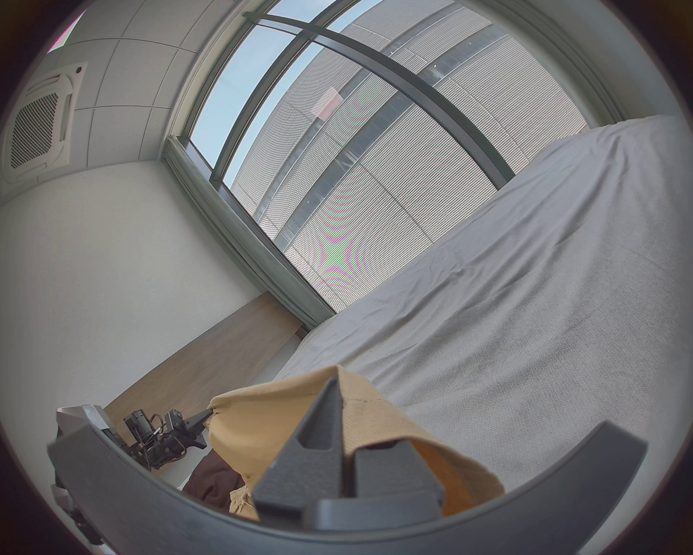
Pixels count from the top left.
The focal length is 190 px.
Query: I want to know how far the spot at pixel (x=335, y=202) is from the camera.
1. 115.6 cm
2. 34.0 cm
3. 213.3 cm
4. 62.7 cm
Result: 1.
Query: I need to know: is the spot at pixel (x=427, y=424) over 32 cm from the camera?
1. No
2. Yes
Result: 1.
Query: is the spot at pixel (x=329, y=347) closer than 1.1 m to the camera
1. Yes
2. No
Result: 1.
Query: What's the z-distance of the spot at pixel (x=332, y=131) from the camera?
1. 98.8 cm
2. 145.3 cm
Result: 1.
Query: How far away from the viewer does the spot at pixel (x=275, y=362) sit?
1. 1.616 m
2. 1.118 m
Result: 2.
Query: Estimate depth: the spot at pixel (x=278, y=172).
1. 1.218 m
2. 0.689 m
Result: 1.
